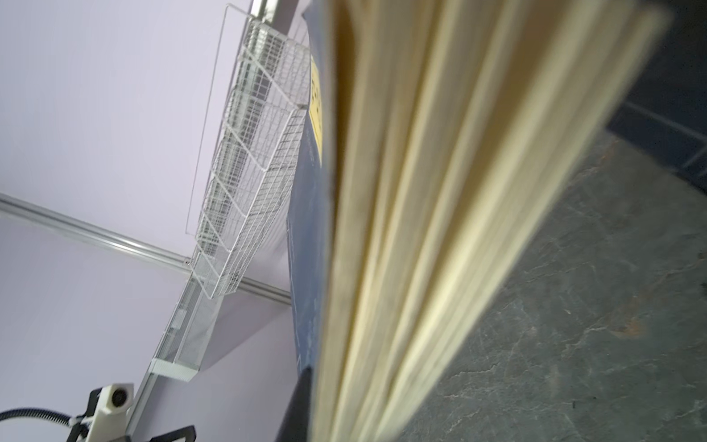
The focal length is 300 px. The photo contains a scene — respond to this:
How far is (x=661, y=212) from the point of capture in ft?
0.901

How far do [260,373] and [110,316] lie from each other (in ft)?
1.390

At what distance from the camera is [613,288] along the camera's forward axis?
0.938 feet

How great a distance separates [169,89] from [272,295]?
679 mm

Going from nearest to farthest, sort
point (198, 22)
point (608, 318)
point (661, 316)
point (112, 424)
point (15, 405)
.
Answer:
point (661, 316) → point (608, 318) → point (112, 424) → point (198, 22) → point (15, 405)

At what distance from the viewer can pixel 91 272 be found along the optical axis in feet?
2.517

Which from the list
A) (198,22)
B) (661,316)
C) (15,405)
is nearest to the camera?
(661,316)

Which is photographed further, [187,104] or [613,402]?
[187,104]

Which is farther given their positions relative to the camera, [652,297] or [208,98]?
[208,98]

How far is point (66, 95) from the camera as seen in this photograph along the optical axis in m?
0.500

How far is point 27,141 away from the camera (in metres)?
0.583

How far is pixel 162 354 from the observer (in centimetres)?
67.2

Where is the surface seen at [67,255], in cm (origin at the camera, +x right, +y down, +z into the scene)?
(-78.2, 8.7, 75.8)

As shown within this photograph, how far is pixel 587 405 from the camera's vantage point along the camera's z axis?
0.273 meters

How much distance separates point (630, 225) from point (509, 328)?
0.484ft

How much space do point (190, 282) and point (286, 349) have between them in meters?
0.346

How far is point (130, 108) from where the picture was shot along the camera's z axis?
0.508m

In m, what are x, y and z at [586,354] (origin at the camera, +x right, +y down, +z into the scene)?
(0.204, 0.110, 0.286)

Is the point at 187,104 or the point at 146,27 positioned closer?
the point at 146,27

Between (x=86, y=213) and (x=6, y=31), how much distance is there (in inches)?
17.54

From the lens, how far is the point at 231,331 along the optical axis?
886mm

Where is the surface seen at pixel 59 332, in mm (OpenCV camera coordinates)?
(-714, 253, 676)

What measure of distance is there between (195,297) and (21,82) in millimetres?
556
